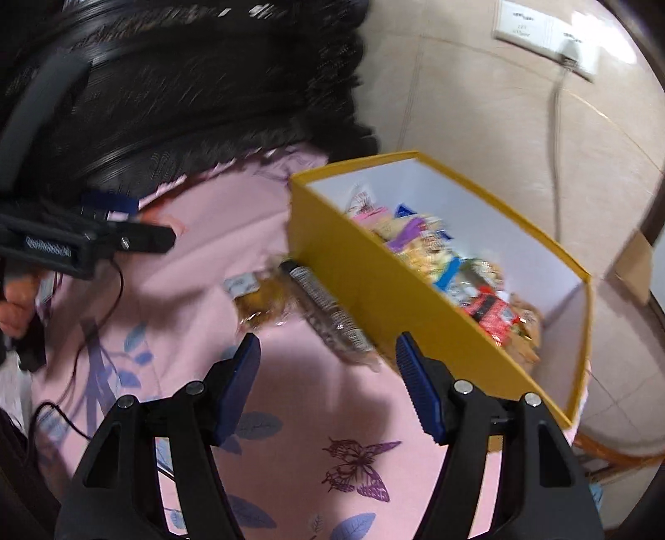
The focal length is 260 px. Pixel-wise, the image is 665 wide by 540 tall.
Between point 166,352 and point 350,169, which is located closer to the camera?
point 166,352

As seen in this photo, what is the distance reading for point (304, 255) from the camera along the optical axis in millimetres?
279

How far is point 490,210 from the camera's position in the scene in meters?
0.291

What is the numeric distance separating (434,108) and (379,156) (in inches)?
7.71

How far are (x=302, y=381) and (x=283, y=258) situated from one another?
0.131 meters

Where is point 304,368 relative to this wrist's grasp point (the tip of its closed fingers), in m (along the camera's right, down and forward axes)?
(-0.026, 0.056, 0.103)

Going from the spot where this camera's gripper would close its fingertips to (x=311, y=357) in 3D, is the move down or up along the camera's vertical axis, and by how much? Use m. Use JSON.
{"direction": "down", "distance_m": 0.047}

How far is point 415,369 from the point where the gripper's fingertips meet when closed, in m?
0.052

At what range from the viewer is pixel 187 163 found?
0.351 metres

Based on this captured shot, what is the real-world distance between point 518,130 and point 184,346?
0.540m

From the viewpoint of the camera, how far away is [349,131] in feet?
1.392

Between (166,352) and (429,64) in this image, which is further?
(429,64)

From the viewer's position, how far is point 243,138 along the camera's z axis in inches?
16.12

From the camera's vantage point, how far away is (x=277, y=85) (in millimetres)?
402

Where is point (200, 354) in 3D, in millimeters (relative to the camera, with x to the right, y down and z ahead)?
(-131, 83, 226)

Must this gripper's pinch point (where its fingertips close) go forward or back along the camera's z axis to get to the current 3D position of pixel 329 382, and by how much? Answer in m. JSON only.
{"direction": "forward", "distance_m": 0.096}

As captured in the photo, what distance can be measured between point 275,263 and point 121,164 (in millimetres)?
317

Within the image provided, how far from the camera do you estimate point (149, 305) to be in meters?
0.253

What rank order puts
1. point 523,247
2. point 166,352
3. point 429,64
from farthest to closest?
point 429,64, point 523,247, point 166,352

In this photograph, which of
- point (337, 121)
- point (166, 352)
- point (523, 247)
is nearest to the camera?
point (166, 352)

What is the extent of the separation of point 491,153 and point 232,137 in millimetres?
454

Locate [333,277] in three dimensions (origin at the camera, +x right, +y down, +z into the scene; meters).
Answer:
(0.003, 0.005, 0.248)

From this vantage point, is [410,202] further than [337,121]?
No

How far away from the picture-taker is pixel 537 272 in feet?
0.864

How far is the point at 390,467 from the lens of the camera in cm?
17.1

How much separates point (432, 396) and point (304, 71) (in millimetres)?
565

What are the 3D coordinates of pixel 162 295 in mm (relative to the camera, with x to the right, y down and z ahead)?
(-206, 28, 265)
